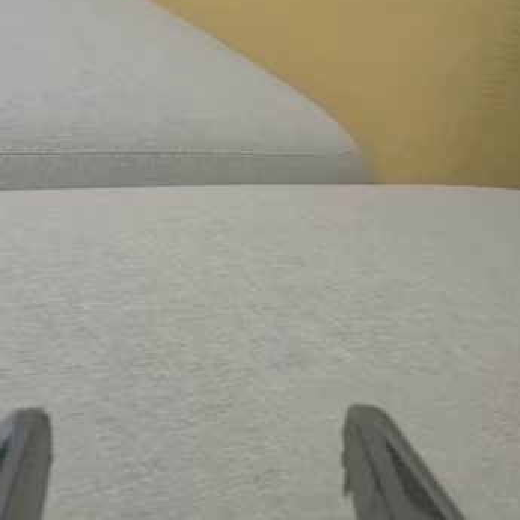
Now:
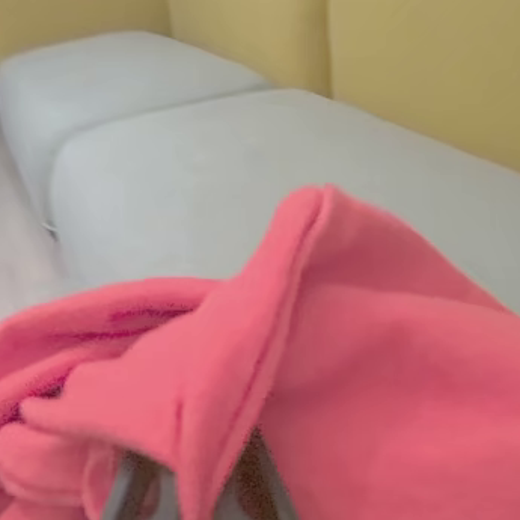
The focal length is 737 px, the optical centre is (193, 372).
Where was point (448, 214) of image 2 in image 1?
[84, 8]
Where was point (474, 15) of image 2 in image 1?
out of view
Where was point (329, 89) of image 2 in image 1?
out of view
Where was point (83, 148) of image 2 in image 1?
out of view
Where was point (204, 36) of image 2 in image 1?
out of view
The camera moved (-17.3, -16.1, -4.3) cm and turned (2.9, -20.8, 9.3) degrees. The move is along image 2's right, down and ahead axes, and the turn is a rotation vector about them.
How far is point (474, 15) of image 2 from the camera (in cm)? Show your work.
In image 1: out of view, so can't triangulate
Depth by eye ≈ 102.9 cm
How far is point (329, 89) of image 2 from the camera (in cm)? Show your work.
In image 1: out of view, so can't triangulate
Depth by eye ≈ 154.5 cm
